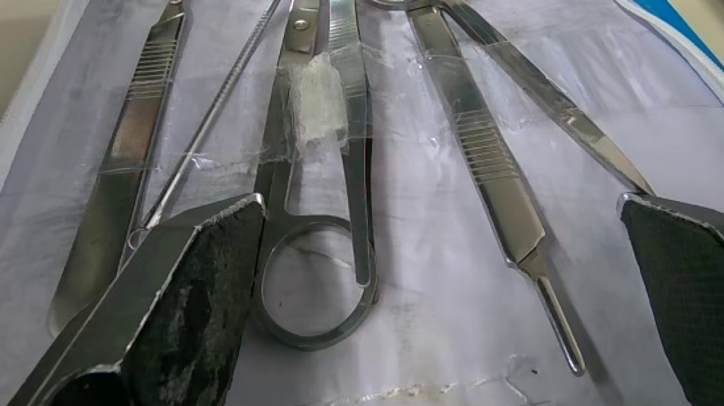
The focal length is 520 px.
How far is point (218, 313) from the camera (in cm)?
7.6
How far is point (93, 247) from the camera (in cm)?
9.8
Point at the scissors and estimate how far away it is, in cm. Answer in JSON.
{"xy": [283, 226], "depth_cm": 10.3}
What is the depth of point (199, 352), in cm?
6.9
